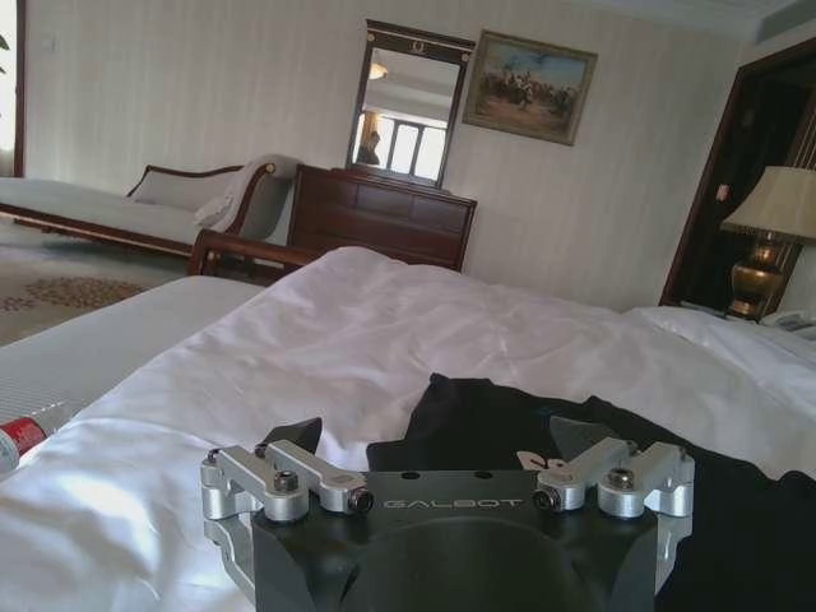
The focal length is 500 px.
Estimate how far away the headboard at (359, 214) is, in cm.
317.5
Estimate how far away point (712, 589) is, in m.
0.418
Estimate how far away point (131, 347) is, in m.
1.030
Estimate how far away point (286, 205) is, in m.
3.393
